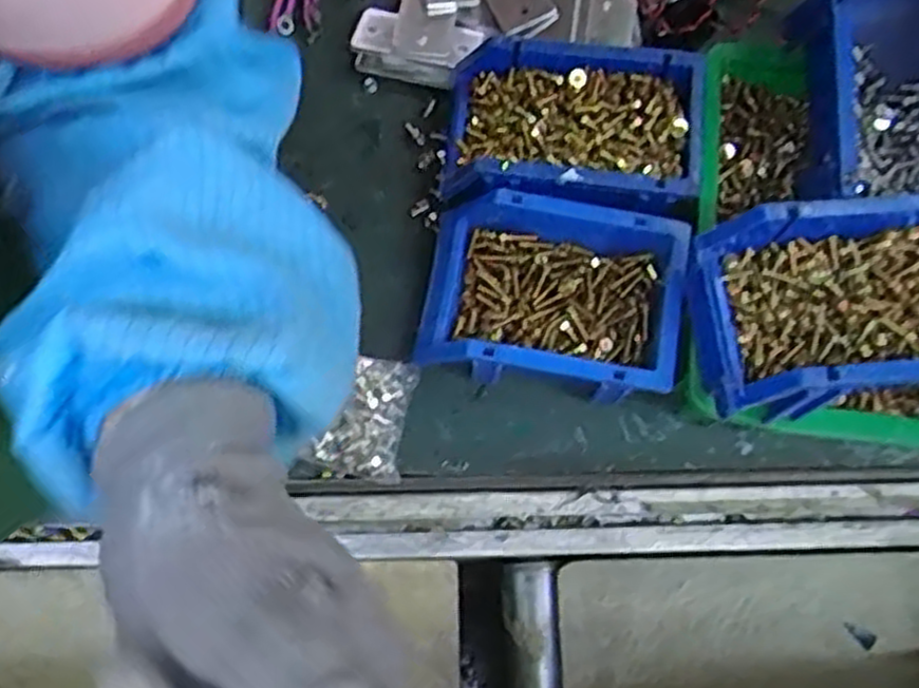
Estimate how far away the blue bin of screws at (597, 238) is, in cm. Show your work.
Edge pixels: (430, 274), (681, 317)
Actual size ≈ 16.0 cm
Apparent size = √((681 − 430)² + (317 − 274)²) = 255 px
Focal length ≈ 830 px
Distance from the camera = focal length × actual size ÷ apparent size = 830 × 16.0 ÷ 255 = 52.1 cm
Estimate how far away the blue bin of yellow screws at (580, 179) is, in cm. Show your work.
Edge pixels: (450, 120), (701, 130)
Actual size ≈ 16.5 cm
Apparent size = √((701 − 450)² + (130 − 120)²) = 251 px
Distance from the camera = focal length × actual size ÷ apparent size = 830 × 16.5 ÷ 251 = 54.6 cm
